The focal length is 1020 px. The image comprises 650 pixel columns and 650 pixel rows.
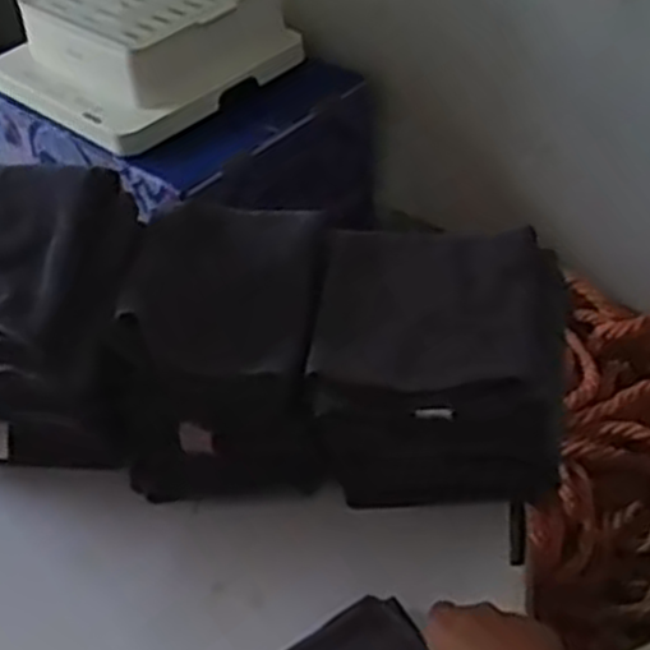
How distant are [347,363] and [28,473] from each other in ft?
0.934

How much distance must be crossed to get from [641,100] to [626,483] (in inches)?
19.21

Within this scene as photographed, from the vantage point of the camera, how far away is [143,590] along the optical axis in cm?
76.6

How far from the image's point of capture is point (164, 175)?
126.5cm

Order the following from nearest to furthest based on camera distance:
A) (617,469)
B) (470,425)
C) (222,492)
(470,425) → (222,492) → (617,469)

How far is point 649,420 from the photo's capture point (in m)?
1.162

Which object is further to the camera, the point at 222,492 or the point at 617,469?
the point at 617,469

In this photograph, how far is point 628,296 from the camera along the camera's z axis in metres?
1.615

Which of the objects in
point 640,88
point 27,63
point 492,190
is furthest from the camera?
point 492,190

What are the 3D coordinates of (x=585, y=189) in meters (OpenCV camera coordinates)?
(0.382, -0.199, 1.496)

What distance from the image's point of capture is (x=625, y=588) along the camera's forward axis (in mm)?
1108

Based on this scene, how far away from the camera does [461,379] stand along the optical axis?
0.715 meters

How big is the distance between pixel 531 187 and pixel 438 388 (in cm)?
91.2

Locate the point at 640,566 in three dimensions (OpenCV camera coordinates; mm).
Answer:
(341, 260, 1126)

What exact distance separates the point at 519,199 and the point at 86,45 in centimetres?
69.6

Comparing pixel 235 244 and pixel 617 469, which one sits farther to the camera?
pixel 617 469

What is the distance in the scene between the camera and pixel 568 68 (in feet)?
4.315

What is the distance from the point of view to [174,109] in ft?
4.272

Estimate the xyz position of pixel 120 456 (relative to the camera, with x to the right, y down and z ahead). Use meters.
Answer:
(-0.163, 0.105, 0.816)

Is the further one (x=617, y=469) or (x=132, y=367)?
(x=617, y=469)

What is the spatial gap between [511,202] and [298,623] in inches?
39.63

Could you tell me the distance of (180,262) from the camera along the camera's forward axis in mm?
787

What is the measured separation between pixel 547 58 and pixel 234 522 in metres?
0.819
